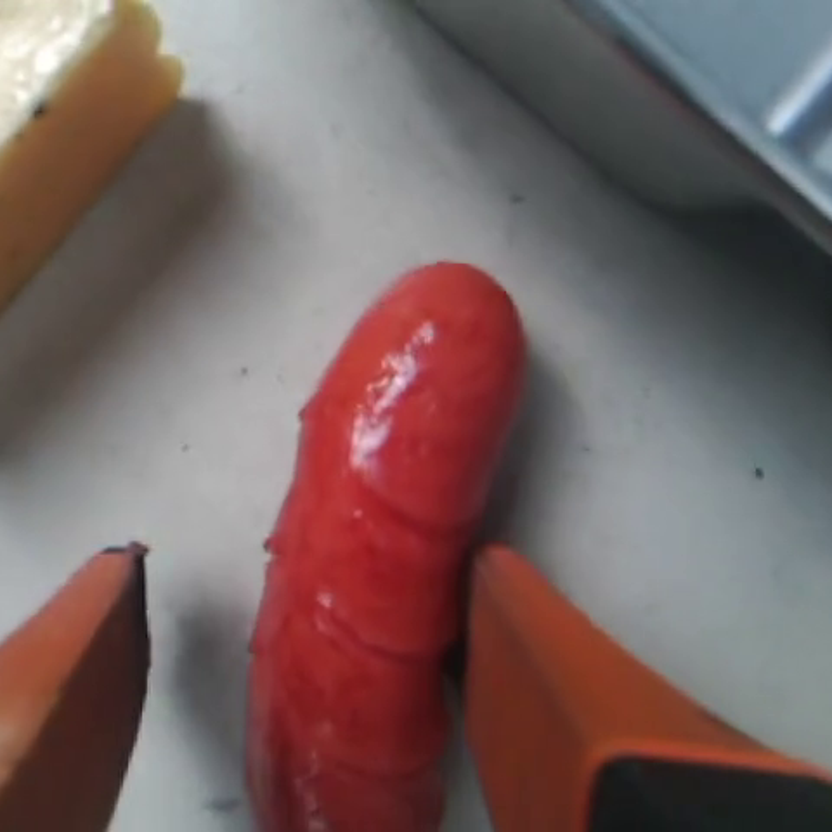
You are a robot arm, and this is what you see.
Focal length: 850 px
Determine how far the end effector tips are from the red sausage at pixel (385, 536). 2.2 cm
